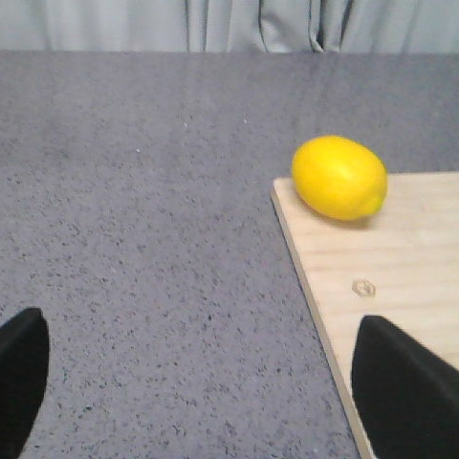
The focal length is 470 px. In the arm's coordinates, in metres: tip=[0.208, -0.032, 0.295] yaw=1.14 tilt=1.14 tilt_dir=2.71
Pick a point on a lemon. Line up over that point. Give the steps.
Lemon: pixel (340, 177)
Spot straight below the gripper: below the image
Offset right in the image ≈ 0.114 m
Offset up in the image ≈ 0.229 m
Image right, in the arm's axes = (cos(yaw), sin(yaw)) = (cos(1.14), sin(1.14)) = (0.418, 0.909)
Image up, in the arm's axes = (-sin(yaw), cos(yaw)) = (-0.909, 0.418)
Move = offset right * image right + offset up * image up = 0.114 * (0.418, 0.909) + 0.229 * (-0.909, 0.418) = (-0.161, 0.199) m
New position = tip + move = (0.208, -0.032) + (-0.161, 0.199) = (0.047, 0.167) m
Length of the move = sqrt((-0.161)^2 + 0.199^2) = 0.256 m
Lined up already (within 0.02 m)? 0.256 >= 0.02, so no
